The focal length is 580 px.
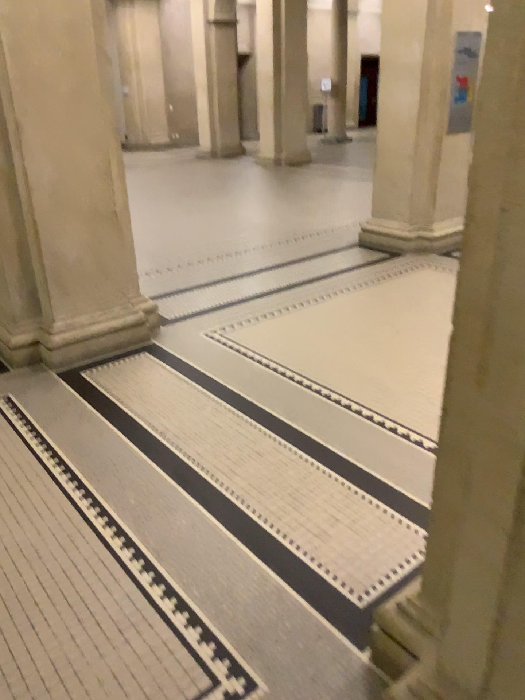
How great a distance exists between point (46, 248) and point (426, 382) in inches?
98.3

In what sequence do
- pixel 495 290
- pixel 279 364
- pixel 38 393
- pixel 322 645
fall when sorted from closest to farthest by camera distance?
pixel 495 290, pixel 322 645, pixel 38 393, pixel 279 364

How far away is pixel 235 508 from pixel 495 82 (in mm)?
1927

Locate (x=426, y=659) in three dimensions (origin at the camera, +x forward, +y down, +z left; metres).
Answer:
(1.53, 0.84, -0.44)

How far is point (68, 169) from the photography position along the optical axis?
355cm

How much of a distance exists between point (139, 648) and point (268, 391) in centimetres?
177

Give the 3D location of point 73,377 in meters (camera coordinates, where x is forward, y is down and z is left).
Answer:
(3.67, 0.22, 1.19)

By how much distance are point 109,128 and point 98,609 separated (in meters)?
2.92

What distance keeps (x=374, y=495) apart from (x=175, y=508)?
2.86 feet

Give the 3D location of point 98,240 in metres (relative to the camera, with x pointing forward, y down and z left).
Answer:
(3.82, -0.67, 1.08)

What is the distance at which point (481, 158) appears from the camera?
45.9 inches

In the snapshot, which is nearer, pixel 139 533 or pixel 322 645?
pixel 322 645

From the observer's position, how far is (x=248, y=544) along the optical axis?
228 cm

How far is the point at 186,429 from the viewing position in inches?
121

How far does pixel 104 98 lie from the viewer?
3613 millimetres

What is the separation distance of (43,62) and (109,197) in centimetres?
85

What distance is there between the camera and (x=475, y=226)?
122cm

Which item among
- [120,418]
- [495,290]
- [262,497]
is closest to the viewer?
[495,290]

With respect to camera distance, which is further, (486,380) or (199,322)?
(199,322)

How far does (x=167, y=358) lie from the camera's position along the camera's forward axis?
153 inches

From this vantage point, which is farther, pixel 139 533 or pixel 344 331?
pixel 344 331

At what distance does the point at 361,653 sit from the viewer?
183 centimetres

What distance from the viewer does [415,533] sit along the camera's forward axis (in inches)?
91.3
